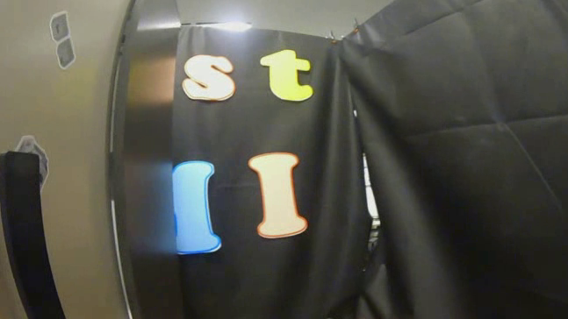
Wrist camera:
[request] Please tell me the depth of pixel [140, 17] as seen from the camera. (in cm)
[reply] Approximately 31.8 cm.
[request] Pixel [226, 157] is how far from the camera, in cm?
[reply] I'd say 86.3 cm.
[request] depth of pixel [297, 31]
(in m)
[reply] Its depth is about 1.187 m.
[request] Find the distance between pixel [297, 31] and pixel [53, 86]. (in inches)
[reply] Somewhere around 47.8 in.
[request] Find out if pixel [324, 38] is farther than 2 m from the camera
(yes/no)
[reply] no
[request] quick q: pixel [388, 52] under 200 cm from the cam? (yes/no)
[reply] yes
